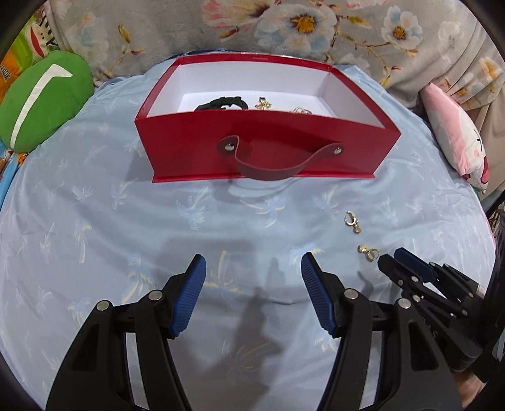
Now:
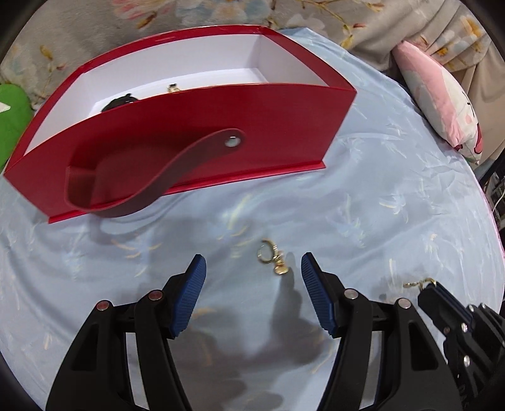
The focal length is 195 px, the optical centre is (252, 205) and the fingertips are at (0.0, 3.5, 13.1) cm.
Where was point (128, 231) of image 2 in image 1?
[256, 196]
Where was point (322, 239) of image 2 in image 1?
[376, 218]
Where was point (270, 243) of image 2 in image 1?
[351, 214]
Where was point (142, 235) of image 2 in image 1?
[269, 199]
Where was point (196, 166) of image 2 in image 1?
[315, 161]
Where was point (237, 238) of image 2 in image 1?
[333, 209]
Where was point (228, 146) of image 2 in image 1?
[334, 153]
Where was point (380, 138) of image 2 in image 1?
[407, 164]
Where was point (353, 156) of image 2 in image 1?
[390, 173]
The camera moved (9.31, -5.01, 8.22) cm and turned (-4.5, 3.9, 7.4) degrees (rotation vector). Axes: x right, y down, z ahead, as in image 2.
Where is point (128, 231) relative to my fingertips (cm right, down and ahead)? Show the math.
Match in image 1: (256, 196)
Lens distortion: too large to triangulate
Depth by eye ≈ 14.2 cm
Right of the camera ≈ -10.7 cm
Down from the camera ≈ 2.2 cm
From the fingertips = (right, down, depth) − fingertips = (-10.7, 2.2, 14.2) − (0.0, 3.5, 13.1) = (-10.7, -1.3, 1.1) cm
Between the fingers? no
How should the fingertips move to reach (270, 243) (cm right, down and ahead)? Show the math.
Match in image 1: (351, 214)
Lens distortion: too large to triangulate
Depth by eye ≈ 14.8 cm
Right of the camera = (x − centre x) × depth ÷ focal length = (270 − 252) × 14.8 ÷ 195 = 1.4 cm
Down from the camera = (y − centre y) × depth ÷ focal length = (243 − 205) × 14.8 ÷ 195 = 2.9 cm
From the fingertips = (right, down, depth) − fingertips = (1.4, 2.9, 14.8) − (0.0, 3.5, 13.1) = (1.4, -0.6, 1.7) cm
Between the fingers? no
